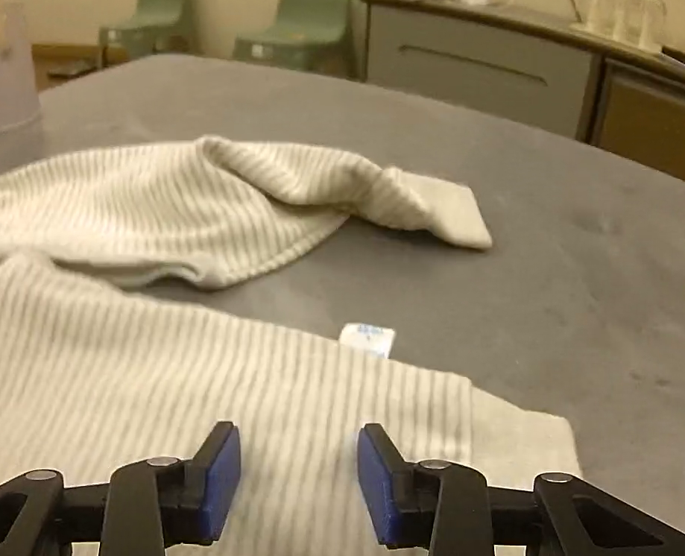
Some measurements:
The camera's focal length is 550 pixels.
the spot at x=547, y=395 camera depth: 0.193m
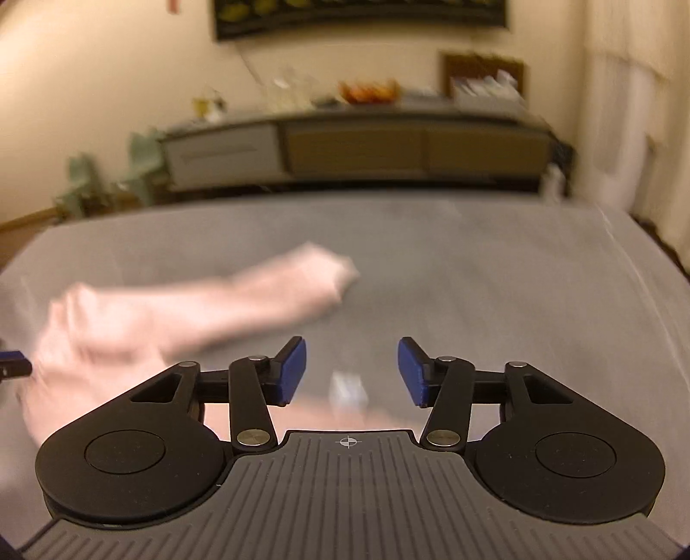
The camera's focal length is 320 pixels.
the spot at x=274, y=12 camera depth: 1.073m
